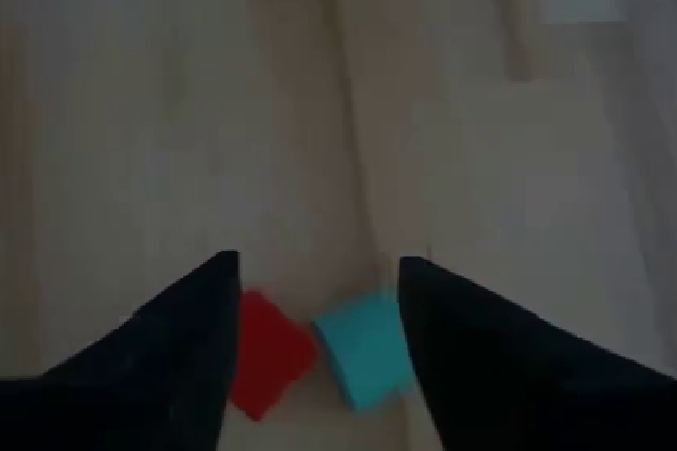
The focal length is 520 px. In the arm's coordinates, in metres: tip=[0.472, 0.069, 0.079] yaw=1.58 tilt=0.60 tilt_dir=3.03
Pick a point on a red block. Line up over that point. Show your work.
Red block: pixel (277, 350)
Where the gripper would land: (287, 291)
Error right in the image ≈ -0.006 m
Error up in the image ≈ -0.019 m
Image right, in the arm's axes = (cos(yaw), sin(yaw)) = (cos(1.58), sin(1.58)) = (-0.009, 1.000)
Image up, in the arm's axes = (-sin(yaw), cos(yaw)) = (-1.000, -0.009)
Move = error right × image right + error up × image up = -0.006 × (-0.009, 1.000) + (-0.019) × (-1.000, -0.009) = (0.019, -0.006) m
Goal = tip + move = (0.472, 0.069) + (0.019, -0.006) = (0.491, 0.063) m
Length of the move = √(0.019² + (-0.006)²) = 0.01992 m
Lined up before the move (within 0.02 m)? 0.01992 < 0.02, so yes
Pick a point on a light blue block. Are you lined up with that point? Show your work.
Light blue block: pixel (361, 334)
Where the gripper would land: (287, 291)
Error right in the image ≈ 0.024 m
Error up in the image ≈ -0.014 m
Image right, in the arm's axes = (cos(yaw), sin(yaw)) = (cos(1.58), sin(1.58)) = (-0.009, 1.000)
Image up, in the arm's axes = (-sin(yaw), cos(yaw)) = (-1.000, -0.009)
Move = error right × image right + error up × image up = 0.024 × (-0.009, 1.000) + (-0.014) × (-1.000, -0.009) = (0.014, 0.024) m
Goal = tip + move = (0.472, 0.069) + (0.014, 0.024) = (0.486, 0.093) m
Length of the move = √(0.014² + 0.024²) = 0.028 m
Lined up (within 0.02 m)? 0.028 ≥ 0.02, so no
